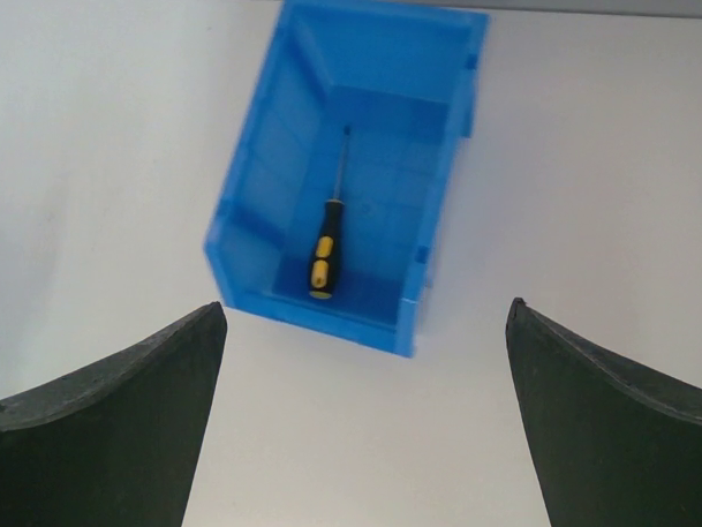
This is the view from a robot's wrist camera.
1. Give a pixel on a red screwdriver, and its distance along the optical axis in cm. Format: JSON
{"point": null, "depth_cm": null}
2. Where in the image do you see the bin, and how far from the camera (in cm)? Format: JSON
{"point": [263, 192], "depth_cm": 38.8}
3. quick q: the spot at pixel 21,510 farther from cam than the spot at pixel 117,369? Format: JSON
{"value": false}
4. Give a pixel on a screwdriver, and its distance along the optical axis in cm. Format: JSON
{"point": [325, 249], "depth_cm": 41.5}
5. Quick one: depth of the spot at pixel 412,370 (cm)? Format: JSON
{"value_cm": 40.9}
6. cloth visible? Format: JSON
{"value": false}
